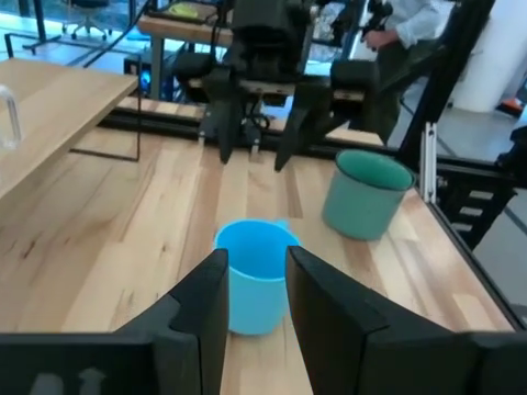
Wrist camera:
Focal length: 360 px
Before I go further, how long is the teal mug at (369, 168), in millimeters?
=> 132 mm
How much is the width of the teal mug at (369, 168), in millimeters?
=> 93 mm
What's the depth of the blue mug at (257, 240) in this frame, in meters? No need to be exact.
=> 0.37 m
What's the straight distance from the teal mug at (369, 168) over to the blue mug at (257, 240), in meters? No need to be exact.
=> 0.26 m
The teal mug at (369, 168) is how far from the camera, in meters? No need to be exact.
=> 0.54 m
